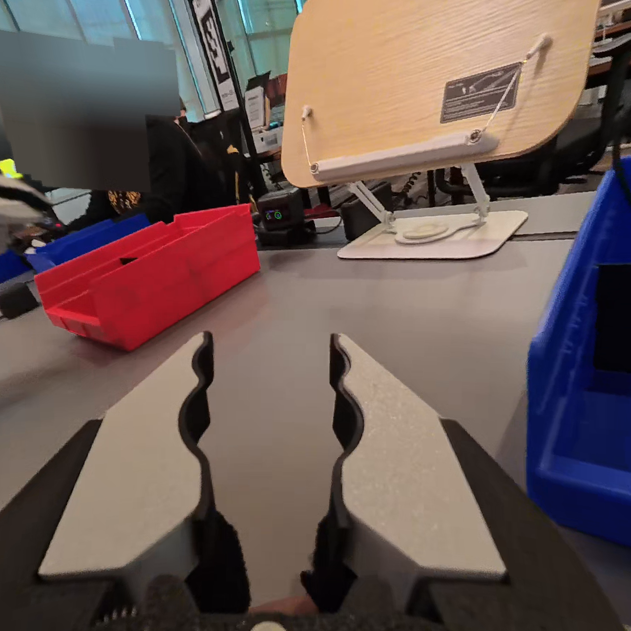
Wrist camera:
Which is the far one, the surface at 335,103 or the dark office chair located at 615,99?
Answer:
The dark office chair located at 615,99.
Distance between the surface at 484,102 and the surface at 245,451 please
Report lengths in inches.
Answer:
About 16.4 in.
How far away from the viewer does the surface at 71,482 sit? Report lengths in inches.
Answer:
About 2.7 in.
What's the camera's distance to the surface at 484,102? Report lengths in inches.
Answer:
About 17.8 in.
